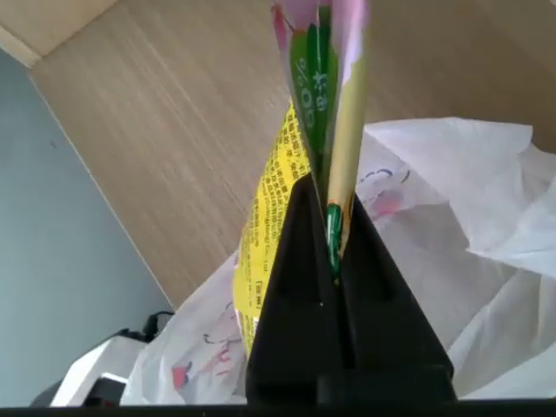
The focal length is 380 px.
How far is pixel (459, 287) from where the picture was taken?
30.8 cm
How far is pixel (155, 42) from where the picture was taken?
40.6 cm
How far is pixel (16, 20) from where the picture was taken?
38.8 cm
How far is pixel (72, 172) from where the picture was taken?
118.5 cm
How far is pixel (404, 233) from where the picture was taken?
33.3 cm
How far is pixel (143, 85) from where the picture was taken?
40.0 cm
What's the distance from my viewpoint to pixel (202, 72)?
39.1 cm
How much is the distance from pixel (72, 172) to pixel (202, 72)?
97.1 cm
